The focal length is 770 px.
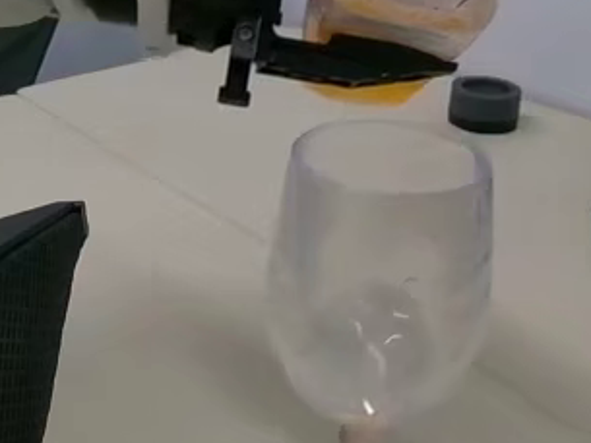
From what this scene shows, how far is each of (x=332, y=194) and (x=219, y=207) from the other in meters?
0.319

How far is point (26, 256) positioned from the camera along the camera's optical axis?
79mm

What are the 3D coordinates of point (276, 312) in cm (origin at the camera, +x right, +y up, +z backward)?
(-0.6, -2.7, -23.3)

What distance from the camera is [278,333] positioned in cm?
23.4

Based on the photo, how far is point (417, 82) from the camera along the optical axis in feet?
0.926

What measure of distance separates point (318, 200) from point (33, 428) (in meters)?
0.137

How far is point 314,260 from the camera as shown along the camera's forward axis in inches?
8.57

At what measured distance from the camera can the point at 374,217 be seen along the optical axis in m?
0.207

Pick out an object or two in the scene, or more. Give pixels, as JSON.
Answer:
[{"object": "small dark cap-like ring", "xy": [485, 105]}]

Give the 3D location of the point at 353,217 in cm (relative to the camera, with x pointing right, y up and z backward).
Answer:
(1.6, 0.1, -20.9)

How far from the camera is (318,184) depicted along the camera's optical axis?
0.695ft

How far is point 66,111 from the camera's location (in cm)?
65.0

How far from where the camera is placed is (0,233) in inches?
3.34

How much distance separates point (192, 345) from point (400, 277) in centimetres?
20.6
